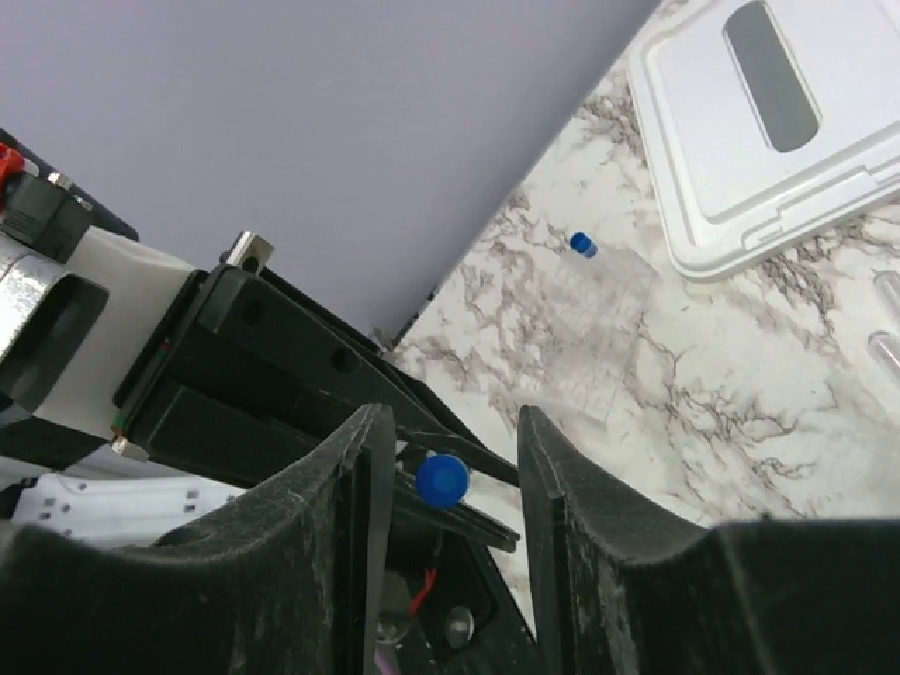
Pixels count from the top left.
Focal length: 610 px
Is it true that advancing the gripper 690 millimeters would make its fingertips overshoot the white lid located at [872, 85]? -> Yes
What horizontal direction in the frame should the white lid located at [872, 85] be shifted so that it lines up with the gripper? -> Left
